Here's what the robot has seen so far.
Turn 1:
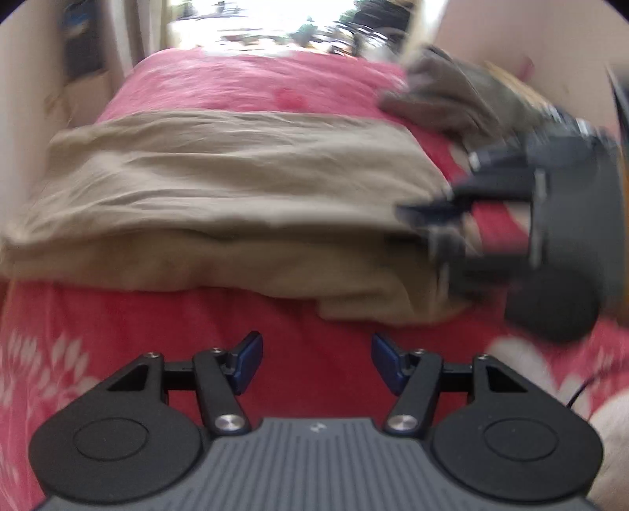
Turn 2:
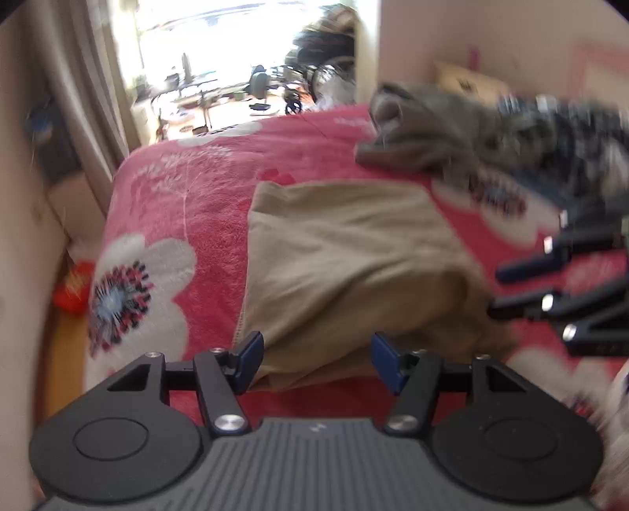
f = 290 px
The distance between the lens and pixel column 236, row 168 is 48 centimetres.
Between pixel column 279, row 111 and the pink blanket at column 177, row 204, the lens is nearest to the pink blanket at column 177, row 204.
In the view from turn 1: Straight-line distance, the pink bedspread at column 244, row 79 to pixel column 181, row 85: 10 centimetres.
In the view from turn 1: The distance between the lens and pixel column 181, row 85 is 37 centimetres.
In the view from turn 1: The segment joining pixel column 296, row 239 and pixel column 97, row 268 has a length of 14 centimetres.
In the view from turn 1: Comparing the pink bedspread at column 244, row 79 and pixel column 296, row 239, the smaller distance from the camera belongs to pixel column 296, row 239.
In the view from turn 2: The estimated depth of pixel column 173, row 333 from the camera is 26 centimetres.
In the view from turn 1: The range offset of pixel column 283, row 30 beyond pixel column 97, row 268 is 203 centimetres.
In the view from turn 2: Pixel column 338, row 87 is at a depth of 178 centimetres.
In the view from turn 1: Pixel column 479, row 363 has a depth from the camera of 8 centimetres.
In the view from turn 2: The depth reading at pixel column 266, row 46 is 243 centimetres.
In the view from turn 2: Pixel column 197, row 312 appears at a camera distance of 28 centimetres.
